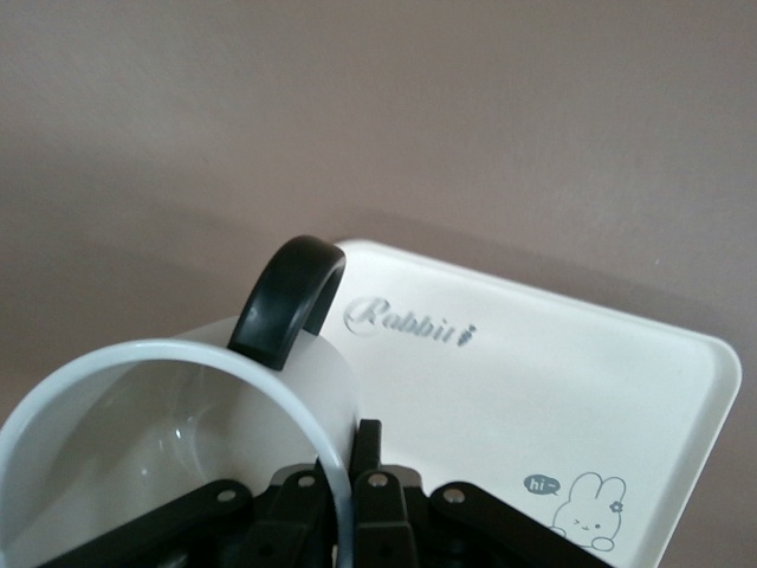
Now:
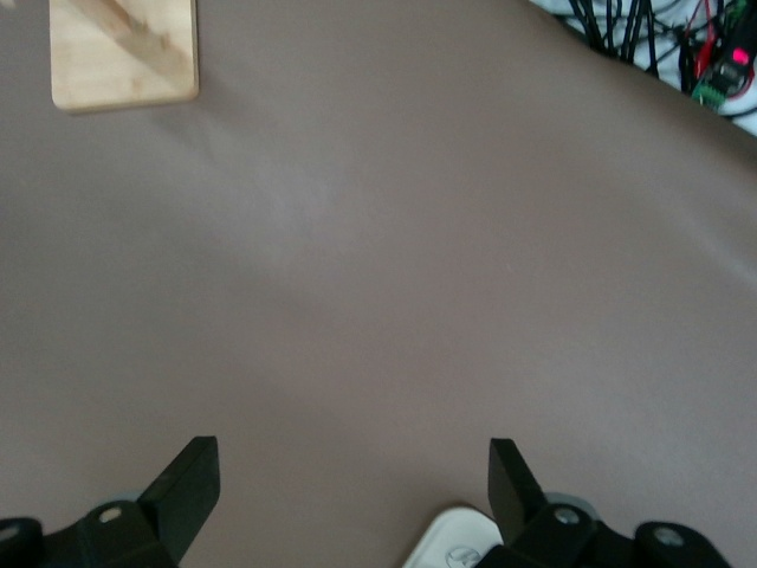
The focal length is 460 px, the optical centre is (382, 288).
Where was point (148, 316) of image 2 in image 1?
out of view
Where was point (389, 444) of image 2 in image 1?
[207, 194]
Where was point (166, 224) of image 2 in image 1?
out of view
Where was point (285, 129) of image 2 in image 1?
out of view
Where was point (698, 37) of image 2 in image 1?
out of view
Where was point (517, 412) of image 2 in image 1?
[380, 77]
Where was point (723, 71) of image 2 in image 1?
out of view
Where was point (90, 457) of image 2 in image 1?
out of view
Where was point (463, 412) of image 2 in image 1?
[298, 106]
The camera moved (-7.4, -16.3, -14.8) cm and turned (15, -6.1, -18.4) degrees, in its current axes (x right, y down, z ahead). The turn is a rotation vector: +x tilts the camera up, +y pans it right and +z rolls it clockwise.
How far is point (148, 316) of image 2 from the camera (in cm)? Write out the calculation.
Match in image 1: out of view, so can't triangulate
Estimated depth ~ 48.0 cm
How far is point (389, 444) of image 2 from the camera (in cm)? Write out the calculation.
Match in image 1: (207, 194)
Lens distortion: small
With the camera's turn undone = (207, 194) rotated by (-15, 6.1, 18.4) degrees = (282, 275)
Shift in y = 275 - 444 = -169 px
Pixels from centre = 275 - 288 = -13 px
Depth = (focal length * move down - pixels from centre * move ahead) / shift = (460 * (-16.3) - (-13) * (-14.8)) / (-169) = (-7498 - 192.4) / (-169) = -7690.4 / (-169) = 45.5 cm
